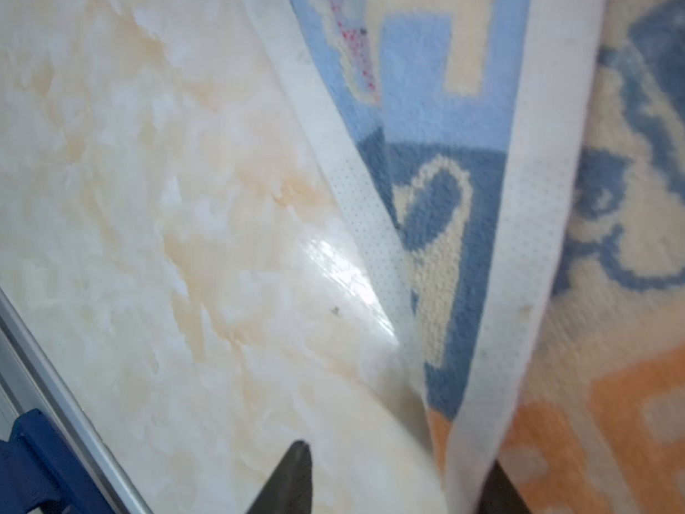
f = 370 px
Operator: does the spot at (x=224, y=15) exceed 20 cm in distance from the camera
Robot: No.
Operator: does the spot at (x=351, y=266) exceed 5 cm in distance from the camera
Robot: Yes.
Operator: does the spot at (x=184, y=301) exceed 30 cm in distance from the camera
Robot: No.
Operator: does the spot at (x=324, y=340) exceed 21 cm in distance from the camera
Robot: No.
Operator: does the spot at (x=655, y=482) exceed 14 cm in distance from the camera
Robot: No.
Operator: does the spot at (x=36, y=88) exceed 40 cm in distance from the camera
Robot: No.
